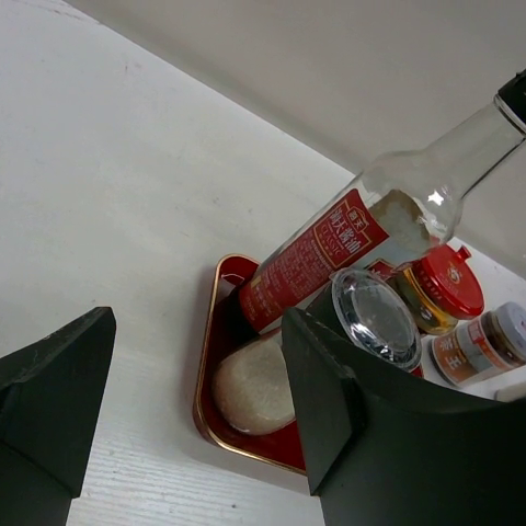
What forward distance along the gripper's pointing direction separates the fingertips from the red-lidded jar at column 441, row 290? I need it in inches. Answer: That'd be 3.3 in.
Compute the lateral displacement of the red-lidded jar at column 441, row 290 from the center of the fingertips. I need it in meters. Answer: Best guess: 0.155 m right.
